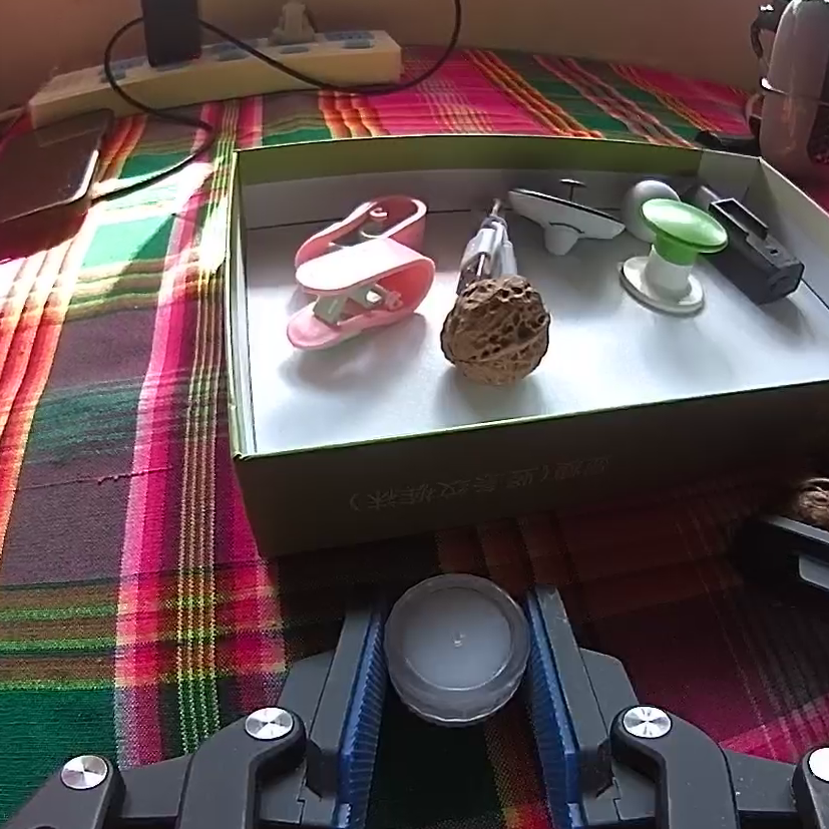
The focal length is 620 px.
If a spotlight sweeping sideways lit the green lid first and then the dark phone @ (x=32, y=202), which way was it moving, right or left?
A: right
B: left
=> B: left
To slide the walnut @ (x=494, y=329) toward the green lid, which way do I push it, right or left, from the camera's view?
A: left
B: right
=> B: right
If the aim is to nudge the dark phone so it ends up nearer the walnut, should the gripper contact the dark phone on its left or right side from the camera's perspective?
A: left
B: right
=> A: left
